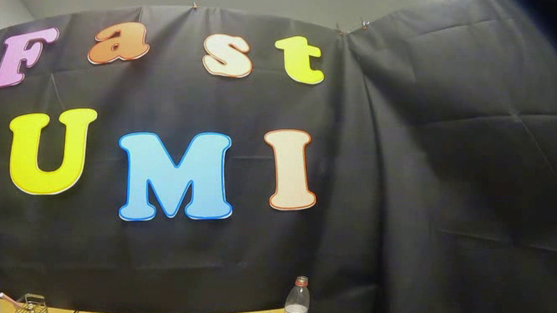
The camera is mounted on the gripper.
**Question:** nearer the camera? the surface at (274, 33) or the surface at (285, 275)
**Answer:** surface at (285, 275)

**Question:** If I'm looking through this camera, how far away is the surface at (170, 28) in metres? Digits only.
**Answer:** 0.86

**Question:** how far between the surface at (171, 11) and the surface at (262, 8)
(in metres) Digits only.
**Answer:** 0.41

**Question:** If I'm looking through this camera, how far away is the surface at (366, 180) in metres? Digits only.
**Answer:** 0.97

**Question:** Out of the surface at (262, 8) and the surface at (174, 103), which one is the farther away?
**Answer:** surface at (262, 8)

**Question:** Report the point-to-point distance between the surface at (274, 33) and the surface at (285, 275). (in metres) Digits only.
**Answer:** 1.06

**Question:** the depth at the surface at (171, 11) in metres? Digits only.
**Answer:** 0.88

